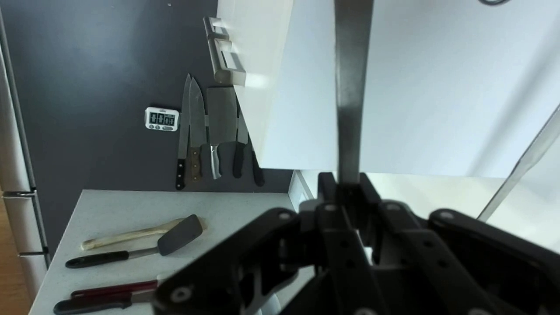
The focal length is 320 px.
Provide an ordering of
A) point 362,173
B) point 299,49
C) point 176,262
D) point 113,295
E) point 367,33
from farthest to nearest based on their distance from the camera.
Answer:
point 176,262 → point 113,295 → point 299,49 → point 362,173 → point 367,33

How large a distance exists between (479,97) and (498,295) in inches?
9.88

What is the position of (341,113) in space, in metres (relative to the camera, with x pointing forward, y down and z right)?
(0.126, -0.018, 0.023)

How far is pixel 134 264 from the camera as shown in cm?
76.1

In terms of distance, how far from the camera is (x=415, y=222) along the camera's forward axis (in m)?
0.118

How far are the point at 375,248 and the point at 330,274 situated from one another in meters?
0.054

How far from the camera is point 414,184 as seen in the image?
22.00 inches

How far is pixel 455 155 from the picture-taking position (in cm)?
33.3

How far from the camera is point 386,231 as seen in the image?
0.375ft

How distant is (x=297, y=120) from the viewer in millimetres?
274

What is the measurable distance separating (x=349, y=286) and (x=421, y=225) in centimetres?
5.8

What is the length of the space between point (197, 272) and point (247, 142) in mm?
911

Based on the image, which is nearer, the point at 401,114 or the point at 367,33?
the point at 367,33

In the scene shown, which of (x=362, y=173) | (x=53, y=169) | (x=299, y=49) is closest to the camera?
(x=362, y=173)

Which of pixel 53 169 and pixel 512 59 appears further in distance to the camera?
pixel 53 169

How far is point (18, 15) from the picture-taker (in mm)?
736

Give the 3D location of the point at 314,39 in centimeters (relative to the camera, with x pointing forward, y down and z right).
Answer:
(24.2, -9.0, 2.4)

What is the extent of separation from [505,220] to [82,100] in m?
0.948

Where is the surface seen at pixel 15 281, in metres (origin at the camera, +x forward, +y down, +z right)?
(1.360, 0.518, -1.128)

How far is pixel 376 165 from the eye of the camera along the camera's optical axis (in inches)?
12.51

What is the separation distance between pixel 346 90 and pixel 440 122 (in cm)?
22.6

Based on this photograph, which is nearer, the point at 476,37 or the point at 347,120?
the point at 347,120

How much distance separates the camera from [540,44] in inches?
11.23
